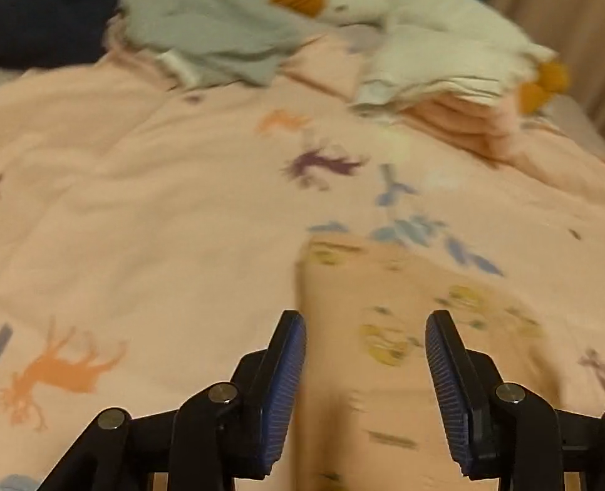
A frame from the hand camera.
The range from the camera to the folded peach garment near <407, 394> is 223 mm.
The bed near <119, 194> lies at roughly 315 mm from the camera.
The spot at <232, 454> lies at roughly 69 mm from the camera.
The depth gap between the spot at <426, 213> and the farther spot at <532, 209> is 97 mm.
